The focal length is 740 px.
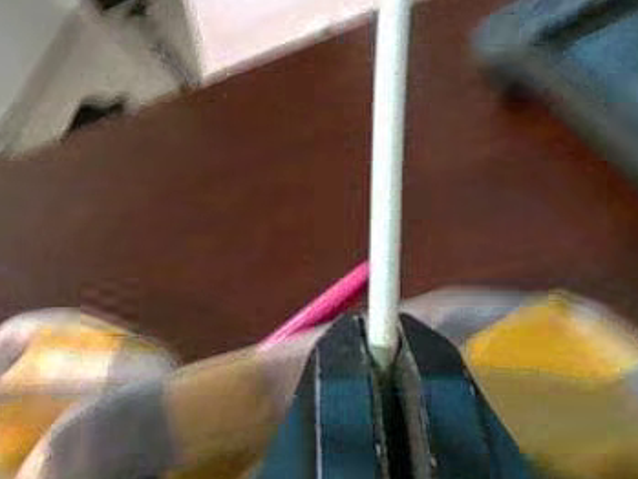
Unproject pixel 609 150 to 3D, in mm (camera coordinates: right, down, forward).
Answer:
(120, -37, 309)

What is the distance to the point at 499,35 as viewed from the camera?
0.389 m

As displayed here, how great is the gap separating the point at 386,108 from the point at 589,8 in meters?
0.307

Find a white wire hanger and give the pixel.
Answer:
(384,139)

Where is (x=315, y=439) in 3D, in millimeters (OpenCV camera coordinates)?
(0, 21, 78)

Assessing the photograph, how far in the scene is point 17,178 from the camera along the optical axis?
658mm

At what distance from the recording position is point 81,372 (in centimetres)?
33.2

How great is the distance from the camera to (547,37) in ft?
1.205

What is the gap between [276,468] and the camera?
0.248 ft

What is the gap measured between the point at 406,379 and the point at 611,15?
322 millimetres

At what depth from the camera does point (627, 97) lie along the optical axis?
307 millimetres

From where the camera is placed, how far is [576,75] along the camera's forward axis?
1.099ft

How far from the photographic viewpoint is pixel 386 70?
97 mm

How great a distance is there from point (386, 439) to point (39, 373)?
0.284 m
